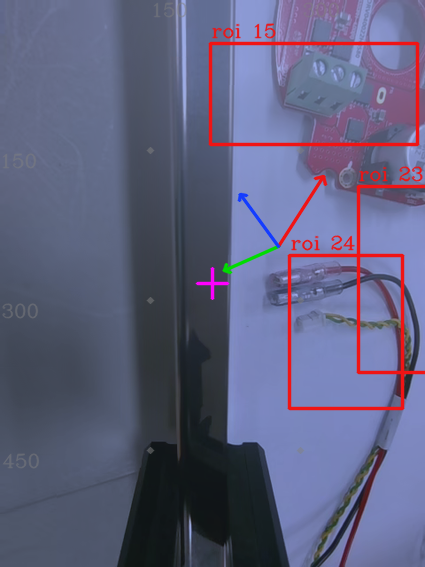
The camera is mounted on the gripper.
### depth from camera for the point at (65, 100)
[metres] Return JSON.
{"estimate_m": 0.082}

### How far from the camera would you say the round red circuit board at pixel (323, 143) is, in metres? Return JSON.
{"estimate_m": 0.109}

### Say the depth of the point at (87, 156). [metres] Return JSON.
{"estimate_m": 0.086}

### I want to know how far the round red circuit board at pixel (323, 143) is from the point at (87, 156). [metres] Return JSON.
{"estimate_m": 0.072}

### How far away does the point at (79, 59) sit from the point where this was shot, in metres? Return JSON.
{"estimate_m": 0.081}

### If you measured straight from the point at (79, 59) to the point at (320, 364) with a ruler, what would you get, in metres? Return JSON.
{"estimate_m": 0.127}

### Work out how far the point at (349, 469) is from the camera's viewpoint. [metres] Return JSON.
{"estimate_m": 0.152}

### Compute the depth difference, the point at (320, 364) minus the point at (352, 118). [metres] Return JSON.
{"estimate_m": 0.030}

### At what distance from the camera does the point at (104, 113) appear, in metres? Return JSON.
{"estimate_m": 0.086}

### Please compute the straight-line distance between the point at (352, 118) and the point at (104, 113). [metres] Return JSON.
{"estimate_m": 0.075}

